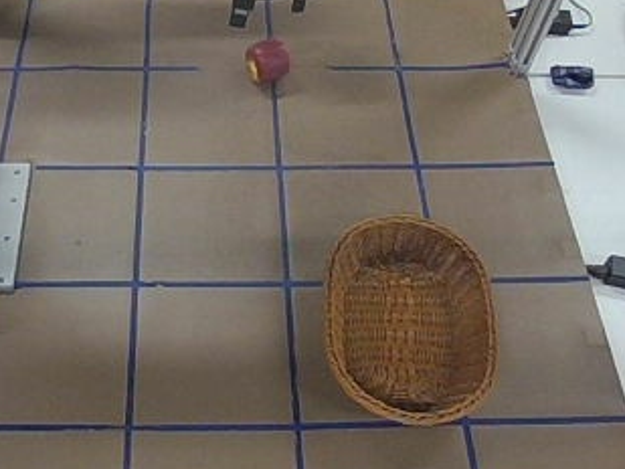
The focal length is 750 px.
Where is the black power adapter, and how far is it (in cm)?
(615, 269), 126.3 cm
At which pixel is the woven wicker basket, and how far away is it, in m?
(411, 320), 1.126 m
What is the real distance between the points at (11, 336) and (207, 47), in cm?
70.5
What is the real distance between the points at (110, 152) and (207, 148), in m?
0.172
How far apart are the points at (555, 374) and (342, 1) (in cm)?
87.5
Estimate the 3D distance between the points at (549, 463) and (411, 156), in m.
0.570
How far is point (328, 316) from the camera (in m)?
1.074
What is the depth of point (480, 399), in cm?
102.2
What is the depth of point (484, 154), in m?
1.309
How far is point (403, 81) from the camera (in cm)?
140.1
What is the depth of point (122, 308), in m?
1.160
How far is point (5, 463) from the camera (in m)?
1.039
